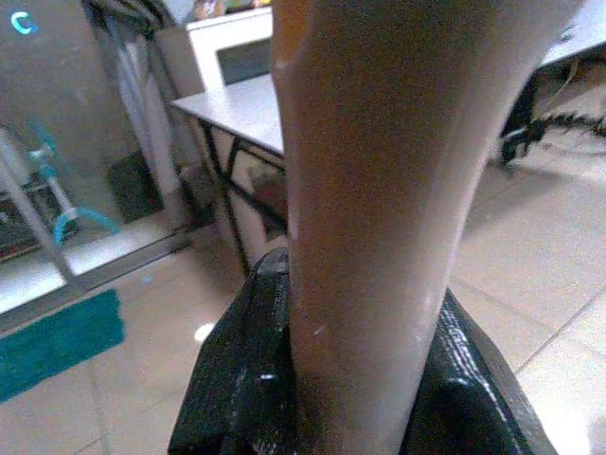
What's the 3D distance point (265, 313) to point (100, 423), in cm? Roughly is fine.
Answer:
112 cm
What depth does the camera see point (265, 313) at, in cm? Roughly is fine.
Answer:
6 cm
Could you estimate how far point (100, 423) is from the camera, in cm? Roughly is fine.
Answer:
95 cm
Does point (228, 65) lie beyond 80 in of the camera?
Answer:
No
